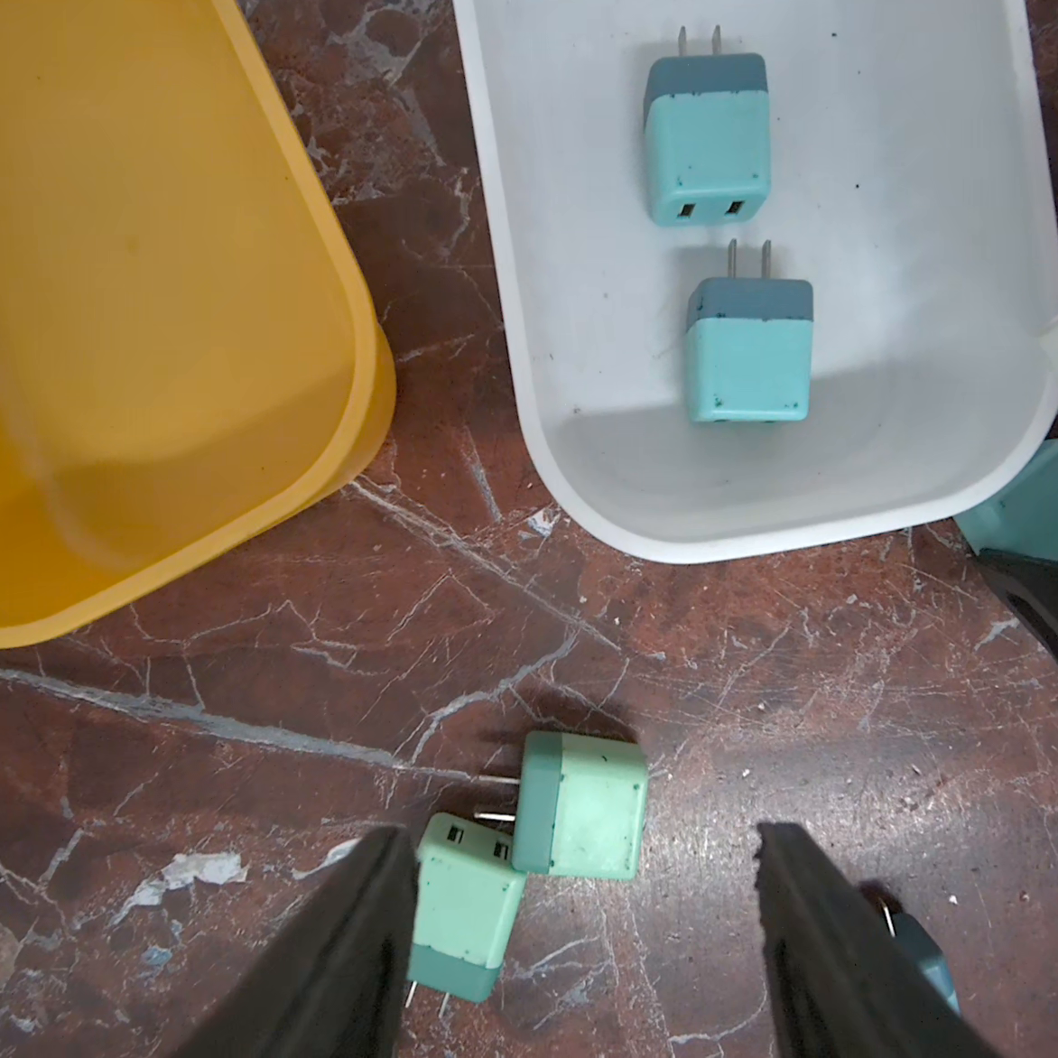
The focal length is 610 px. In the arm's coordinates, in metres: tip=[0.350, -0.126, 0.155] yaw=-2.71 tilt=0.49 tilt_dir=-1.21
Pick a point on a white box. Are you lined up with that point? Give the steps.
White box: pixel (750, 548)
Going straight down, the gripper lands at: (570, 656)
Offset right in the picture ≈ 0.051 m
Offset up in the picture ≈ 0.041 m
Picture right, in the arm's axes = (cos(yaw), sin(yaw)) = (cos(-2.71), sin(-2.71)) = (-0.908, -0.418)
Picture up, in the arm's axes = (-sin(yaw), cos(yaw)) = (0.418, -0.908)
Move = offset right · picture right + offset up · picture up = 0.051 · (-0.908, -0.418) + 0.041 · (0.418, -0.908) = (-0.029, -0.059) m
Target = tip + move = (0.350, -0.126) + (-0.029, -0.059) = (0.321, -0.185) m
Length of the move = √((-0.029)² + (-0.059)²) = 0.066 m
Lined up (within 0.02 m)? 0.066 ≥ 0.02, so no
